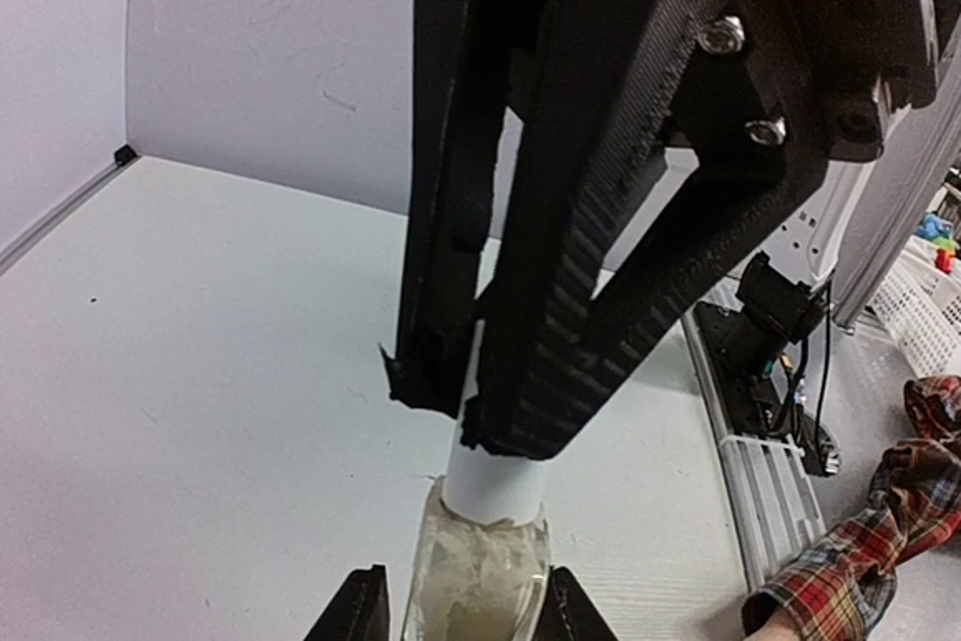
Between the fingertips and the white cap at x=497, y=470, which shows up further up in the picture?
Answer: the white cap at x=497, y=470
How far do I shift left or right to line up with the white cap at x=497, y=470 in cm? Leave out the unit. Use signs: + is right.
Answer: 0.4
